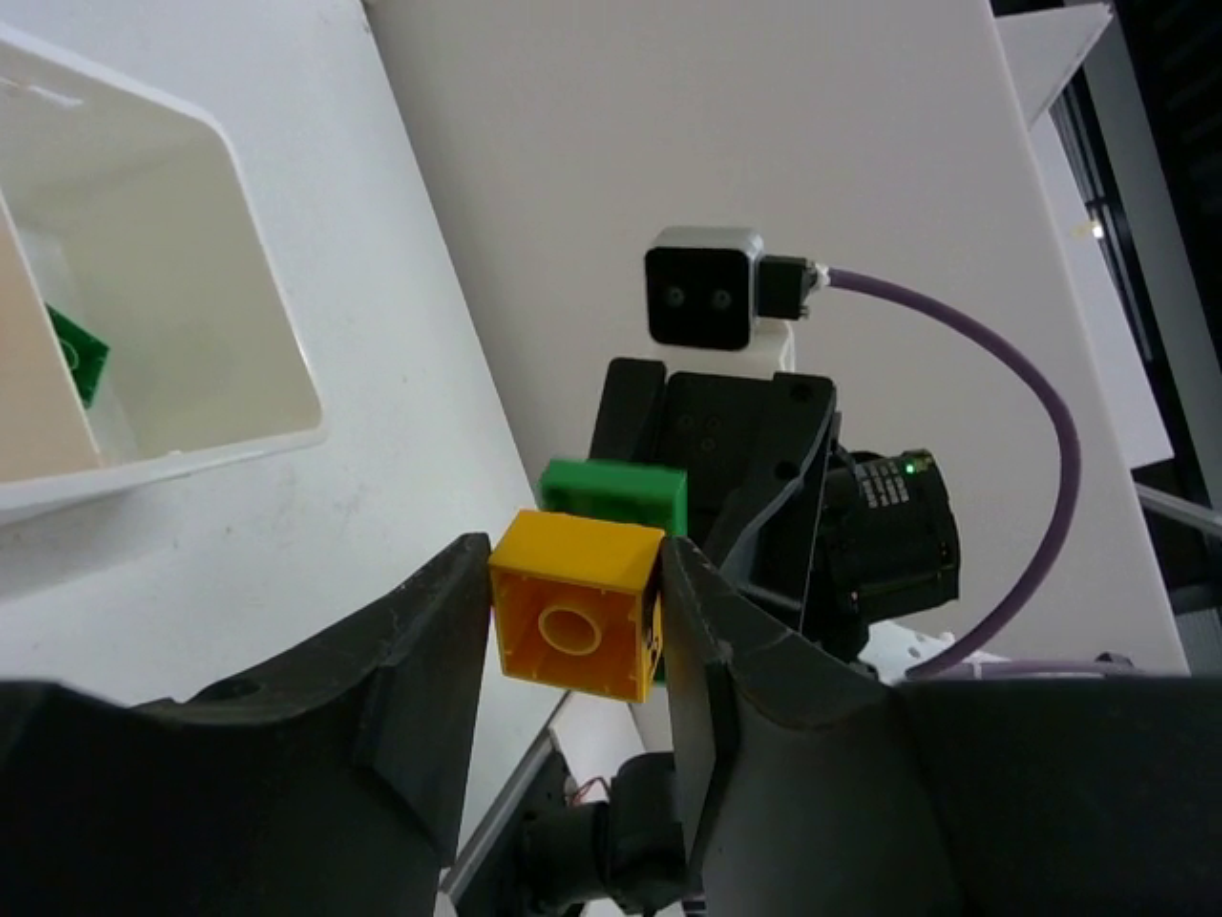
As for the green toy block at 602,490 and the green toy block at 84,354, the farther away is the green toy block at 84,354.
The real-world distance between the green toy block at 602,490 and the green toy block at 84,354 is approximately 24 centimeters.
